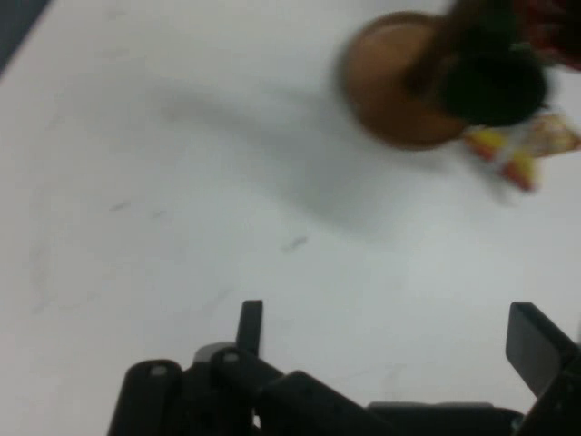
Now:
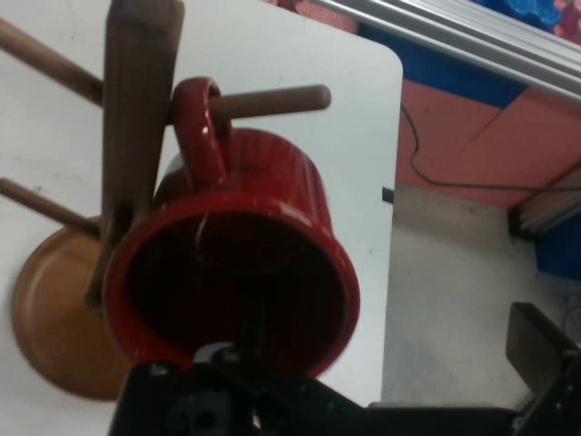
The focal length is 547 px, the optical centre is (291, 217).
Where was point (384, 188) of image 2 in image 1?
out of view
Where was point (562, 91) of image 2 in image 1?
out of view
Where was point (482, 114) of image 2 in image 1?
out of view
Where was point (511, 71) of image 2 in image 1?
out of view
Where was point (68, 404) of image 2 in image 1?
[369, 138]
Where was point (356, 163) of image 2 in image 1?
out of view
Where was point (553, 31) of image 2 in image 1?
out of view
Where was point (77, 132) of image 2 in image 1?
out of view
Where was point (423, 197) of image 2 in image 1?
out of view
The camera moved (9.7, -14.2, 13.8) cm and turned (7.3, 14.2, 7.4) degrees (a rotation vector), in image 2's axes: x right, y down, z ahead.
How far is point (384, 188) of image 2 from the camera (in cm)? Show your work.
Match in image 1: out of view, so can't triangulate
Depth by eye ≈ 57.1 cm
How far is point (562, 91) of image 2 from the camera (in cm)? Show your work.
Match in image 1: out of view, so can't triangulate
Depth by eye ≈ 92.1 cm
